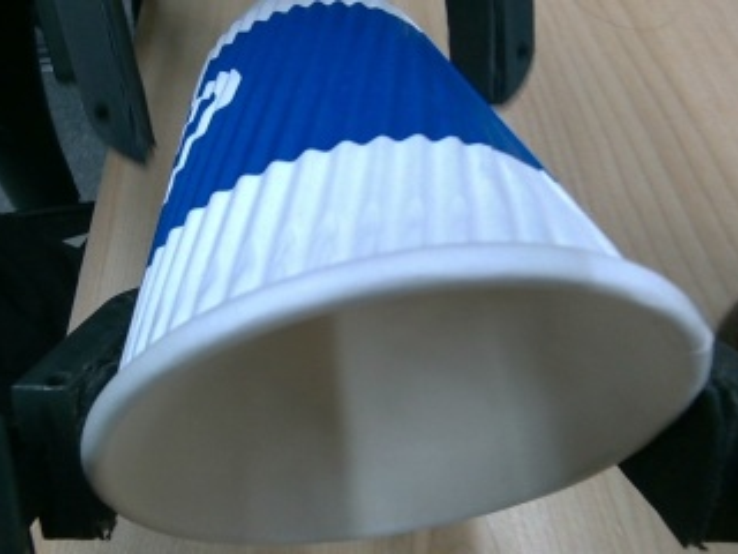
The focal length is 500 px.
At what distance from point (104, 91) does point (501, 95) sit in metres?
0.09

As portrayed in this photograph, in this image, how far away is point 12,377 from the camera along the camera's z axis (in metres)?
0.20

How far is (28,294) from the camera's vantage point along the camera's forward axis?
0.23 metres

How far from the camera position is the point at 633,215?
0.20 meters

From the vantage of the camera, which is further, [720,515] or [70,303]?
[70,303]

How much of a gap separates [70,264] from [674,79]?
0.32 m

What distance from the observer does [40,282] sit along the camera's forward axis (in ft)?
0.77

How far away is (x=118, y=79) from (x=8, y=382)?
17.2 cm

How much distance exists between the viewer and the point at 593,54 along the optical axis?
251 mm

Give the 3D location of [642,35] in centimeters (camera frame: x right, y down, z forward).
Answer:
(13.4, -11.9, 25.8)

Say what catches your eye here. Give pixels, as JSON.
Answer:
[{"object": "cup", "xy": [383, 347]}]

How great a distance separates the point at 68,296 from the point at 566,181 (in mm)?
241

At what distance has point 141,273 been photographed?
0.19 metres

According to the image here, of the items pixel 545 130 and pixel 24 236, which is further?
pixel 24 236

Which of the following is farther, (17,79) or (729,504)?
(17,79)

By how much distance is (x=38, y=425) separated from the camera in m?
0.06

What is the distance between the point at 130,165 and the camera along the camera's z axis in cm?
21.5

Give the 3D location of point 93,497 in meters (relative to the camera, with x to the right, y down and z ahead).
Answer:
(-0.038, 0.030, 0.066)
